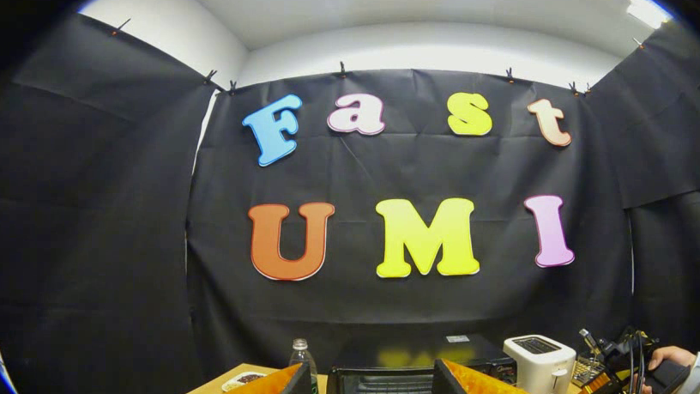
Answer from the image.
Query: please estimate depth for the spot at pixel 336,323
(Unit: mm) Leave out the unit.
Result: 757
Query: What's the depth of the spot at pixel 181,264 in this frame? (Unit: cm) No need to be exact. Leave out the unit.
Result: 80
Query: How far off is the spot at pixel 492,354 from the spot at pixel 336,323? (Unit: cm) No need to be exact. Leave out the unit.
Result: 52
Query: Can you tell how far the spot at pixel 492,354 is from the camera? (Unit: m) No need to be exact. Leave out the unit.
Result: 0.35
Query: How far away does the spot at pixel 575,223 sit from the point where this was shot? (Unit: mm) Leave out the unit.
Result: 721
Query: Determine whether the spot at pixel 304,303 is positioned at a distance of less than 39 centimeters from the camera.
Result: No.
